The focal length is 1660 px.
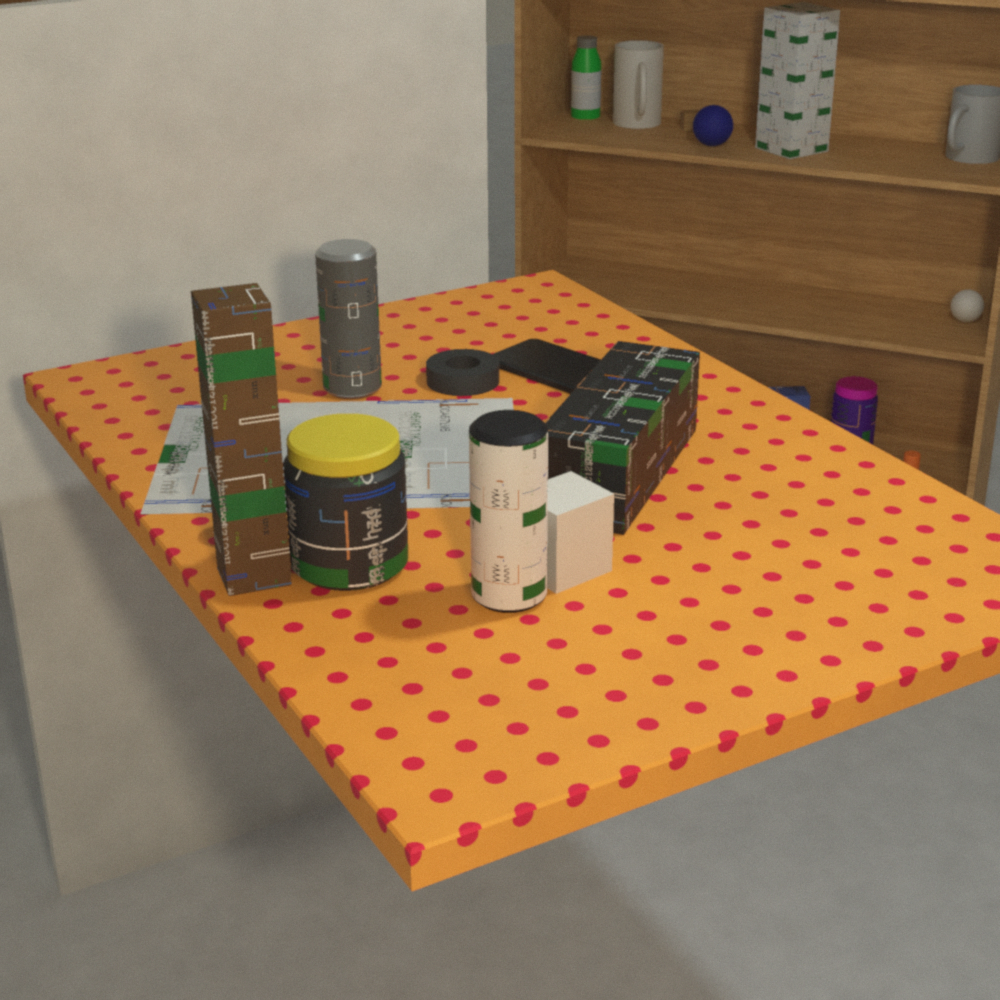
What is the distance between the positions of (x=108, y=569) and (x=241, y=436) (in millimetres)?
786

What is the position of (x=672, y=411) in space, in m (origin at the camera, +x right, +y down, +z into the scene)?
(0.138, -0.071, 1.327)

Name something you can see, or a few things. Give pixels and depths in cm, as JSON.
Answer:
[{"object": "box", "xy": [627, 423], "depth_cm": 125.4}]

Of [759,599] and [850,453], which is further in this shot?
[850,453]

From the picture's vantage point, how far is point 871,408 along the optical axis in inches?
96.32

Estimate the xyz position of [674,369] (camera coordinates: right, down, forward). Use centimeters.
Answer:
(14.2, -10.6, 134.8)

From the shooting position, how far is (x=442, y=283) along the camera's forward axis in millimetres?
1923

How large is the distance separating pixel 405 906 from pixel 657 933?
30.0cm

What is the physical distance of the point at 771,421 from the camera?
143.3 cm

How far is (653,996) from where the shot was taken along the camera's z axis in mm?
1840

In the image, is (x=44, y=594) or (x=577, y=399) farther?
(x=44, y=594)

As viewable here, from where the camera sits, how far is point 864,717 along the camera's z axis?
1074 millimetres

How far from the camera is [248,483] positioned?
1139mm

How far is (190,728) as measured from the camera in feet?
6.541

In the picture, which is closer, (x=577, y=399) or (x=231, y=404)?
(x=231, y=404)

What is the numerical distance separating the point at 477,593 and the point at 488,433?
0.403ft

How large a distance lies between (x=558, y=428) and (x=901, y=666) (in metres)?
0.317

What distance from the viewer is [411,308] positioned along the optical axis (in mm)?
1687
